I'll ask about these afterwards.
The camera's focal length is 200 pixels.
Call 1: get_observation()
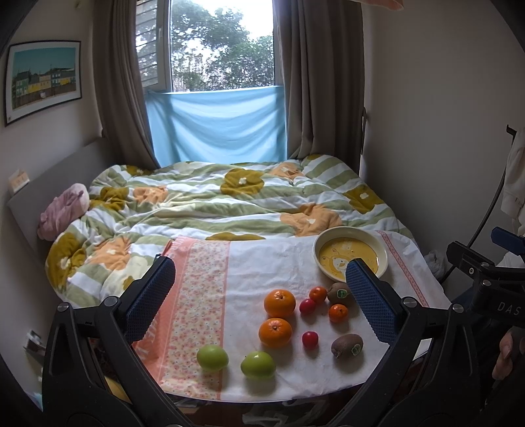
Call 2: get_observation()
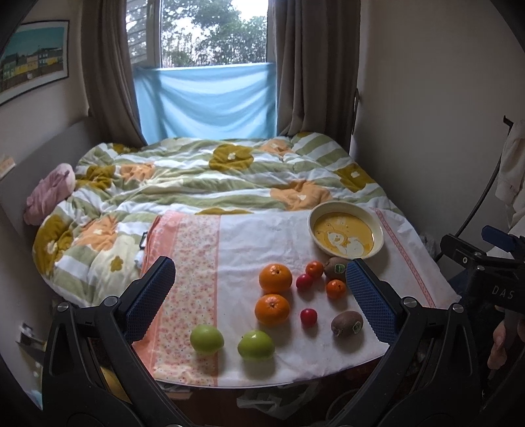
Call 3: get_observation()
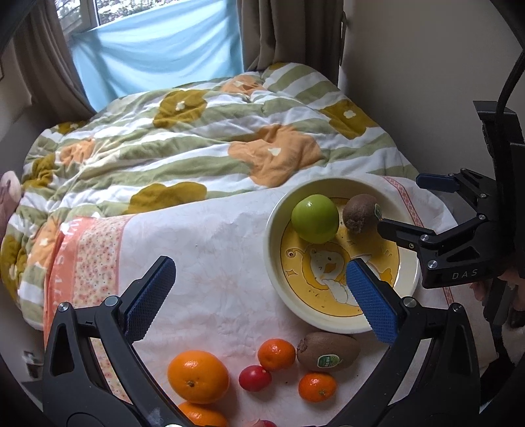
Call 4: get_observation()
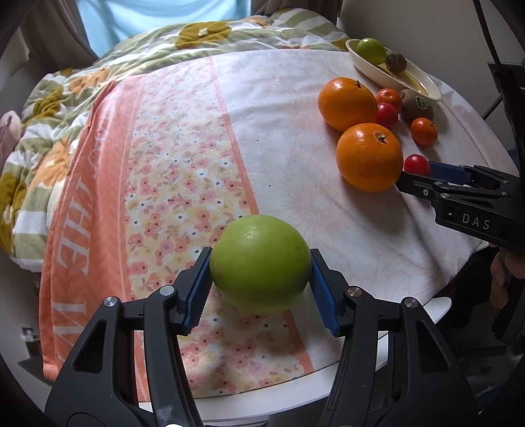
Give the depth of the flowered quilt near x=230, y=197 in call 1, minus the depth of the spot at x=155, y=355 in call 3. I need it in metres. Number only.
0.916
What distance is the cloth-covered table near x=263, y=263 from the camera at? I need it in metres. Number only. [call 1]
0.482
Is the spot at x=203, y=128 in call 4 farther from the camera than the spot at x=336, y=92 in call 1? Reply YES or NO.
NO
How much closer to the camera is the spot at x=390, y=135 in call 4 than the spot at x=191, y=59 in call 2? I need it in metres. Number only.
1.089
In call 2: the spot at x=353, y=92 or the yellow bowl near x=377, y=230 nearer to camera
yellow bowl near x=377, y=230
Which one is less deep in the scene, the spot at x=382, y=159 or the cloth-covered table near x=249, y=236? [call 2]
cloth-covered table near x=249, y=236
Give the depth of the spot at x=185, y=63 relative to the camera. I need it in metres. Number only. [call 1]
1.272
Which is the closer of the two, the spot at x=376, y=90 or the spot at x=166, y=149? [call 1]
spot at x=376, y=90
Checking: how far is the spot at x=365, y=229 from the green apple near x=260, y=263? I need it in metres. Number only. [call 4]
0.102
